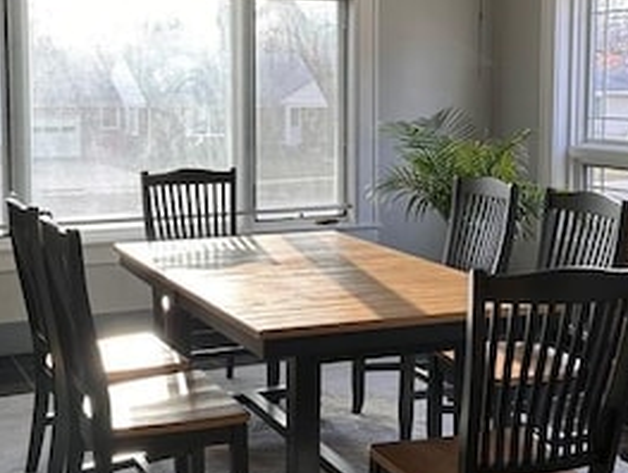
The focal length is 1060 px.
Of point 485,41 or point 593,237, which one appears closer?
point 593,237

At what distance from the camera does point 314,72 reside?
592 centimetres

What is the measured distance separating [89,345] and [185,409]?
0.38 meters

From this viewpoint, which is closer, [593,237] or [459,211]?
[593,237]

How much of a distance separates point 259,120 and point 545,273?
12.0ft

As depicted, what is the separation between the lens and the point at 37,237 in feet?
10.2

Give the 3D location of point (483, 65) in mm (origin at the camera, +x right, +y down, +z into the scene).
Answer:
(1024, -1034, 6352)

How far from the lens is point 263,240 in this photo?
14.4 ft

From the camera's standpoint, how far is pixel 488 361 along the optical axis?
2332 millimetres

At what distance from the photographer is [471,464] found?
2390 millimetres

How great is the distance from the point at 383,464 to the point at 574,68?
370 cm

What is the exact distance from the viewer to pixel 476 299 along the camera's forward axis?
89.8 inches

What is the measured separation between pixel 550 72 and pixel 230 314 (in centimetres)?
346

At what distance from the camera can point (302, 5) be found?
5.84 meters

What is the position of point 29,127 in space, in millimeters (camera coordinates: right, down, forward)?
(-1426, -547, 5270)

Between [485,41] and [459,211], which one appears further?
[485,41]

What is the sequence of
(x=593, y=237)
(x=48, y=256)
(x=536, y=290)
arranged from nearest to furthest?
(x=536, y=290) < (x=48, y=256) < (x=593, y=237)

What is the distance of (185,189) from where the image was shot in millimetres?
4693

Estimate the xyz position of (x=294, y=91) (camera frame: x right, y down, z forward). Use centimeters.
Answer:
(-11, -81, 588)

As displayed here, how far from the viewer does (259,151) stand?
5822 mm

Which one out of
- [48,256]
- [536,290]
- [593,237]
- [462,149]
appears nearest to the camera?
[536,290]

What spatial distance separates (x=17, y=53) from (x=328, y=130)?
1785mm

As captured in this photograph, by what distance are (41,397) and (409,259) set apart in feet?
4.60
